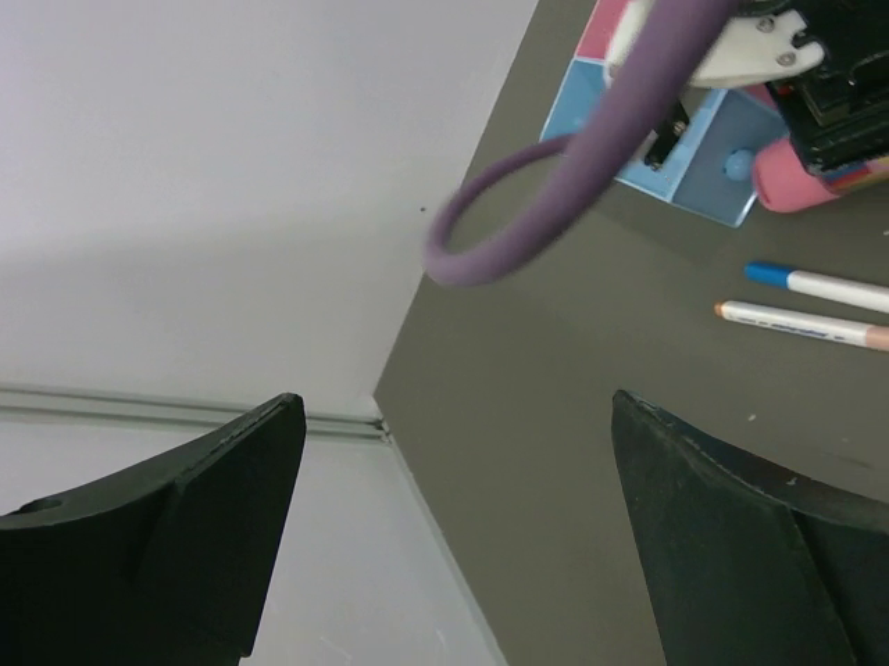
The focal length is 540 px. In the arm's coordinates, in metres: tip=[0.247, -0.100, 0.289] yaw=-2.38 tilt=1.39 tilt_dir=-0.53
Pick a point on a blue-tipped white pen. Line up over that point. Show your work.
Blue-tipped white pen: pixel (841, 294)
Going straight down, the gripper lands: right of the picture
Error right in the picture ≈ 0.003 m
Error up in the picture ≈ 0.098 m
Picture right, in the arm's axes = (cos(yaw), sin(yaw)) = (cos(-2.38), sin(-2.38)) = (-0.724, -0.690)
Picture up, in the arm's axes = (-sin(yaw), cos(yaw)) = (0.690, -0.724)
Move = error right × picture right + error up × picture up = 0.003 × (-0.724, -0.690) + 0.098 × (0.690, -0.724) = (0.065, -0.073) m
Goal = tip + move = (0.247, -0.100) + (0.065, -0.073) = (0.312, -0.173) m
Distance to move = √(0.065² + (-0.073)²) = 0.098 m
Already lined up (within 0.02 m)? 0.098 ≥ 0.02, so no
